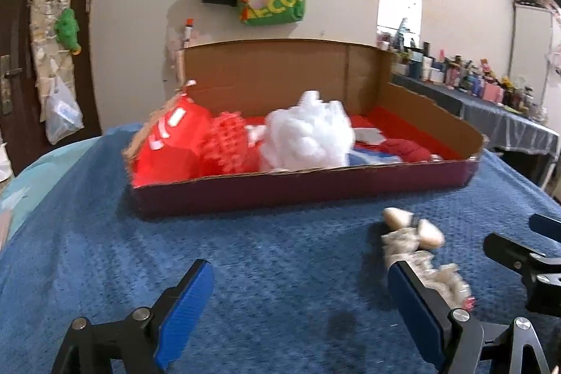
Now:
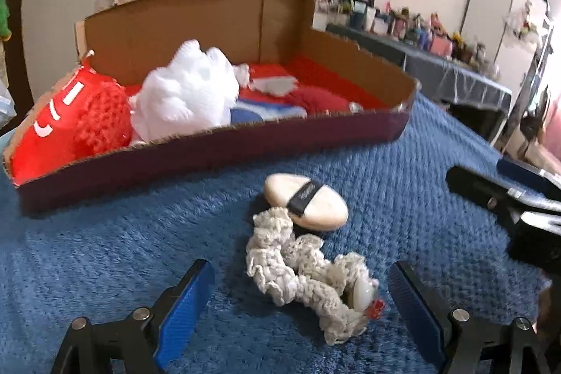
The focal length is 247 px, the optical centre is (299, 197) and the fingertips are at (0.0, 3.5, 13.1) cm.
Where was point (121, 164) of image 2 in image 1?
[261, 185]
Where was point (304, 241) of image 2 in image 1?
[420, 255]
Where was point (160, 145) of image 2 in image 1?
[302, 174]
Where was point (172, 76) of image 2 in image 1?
[302, 119]
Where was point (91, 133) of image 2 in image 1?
[222, 155]
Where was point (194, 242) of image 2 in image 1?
[327, 255]
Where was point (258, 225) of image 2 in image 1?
[393, 239]
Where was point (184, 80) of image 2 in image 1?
[315, 124]
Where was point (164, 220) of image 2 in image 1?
[298, 237]
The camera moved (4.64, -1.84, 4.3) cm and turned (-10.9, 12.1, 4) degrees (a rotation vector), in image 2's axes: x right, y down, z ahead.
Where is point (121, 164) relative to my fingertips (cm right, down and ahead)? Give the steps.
Same point in image 1: (261, 185)
Lens distortion: too large to triangulate
Estimated depth ≈ 12.7 cm
Right of the camera ≈ -11.3 cm
Down from the camera ≈ -2.1 cm
Offset = (right, down, depth) - fingertips = (-11.3, -2.1, 12.7) - (0.0, 3.5, 13.1) = (-11.3, -5.6, -0.4) cm
Between the fingers? no
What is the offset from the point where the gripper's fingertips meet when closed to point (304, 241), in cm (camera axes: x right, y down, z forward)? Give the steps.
Same point in image 1: (420, 255)
Lens distortion: too large to triangulate
Estimated depth ≈ 12.4 cm
Right of the camera = (x - centre x) · depth / focal length = (304 - 299) · 12.4 / 247 = 0.3 cm
Down from the camera = (y - centre y) · depth / focal length = (241 - 197) · 12.4 / 247 = 2.2 cm
Offset = (right, down, depth) - fingertips = (0.3, 2.2, 12.4) - (0.0, 3.5, 13.1) = (0.3, -1.3, -0.7) cm
Between the fingers? maybe
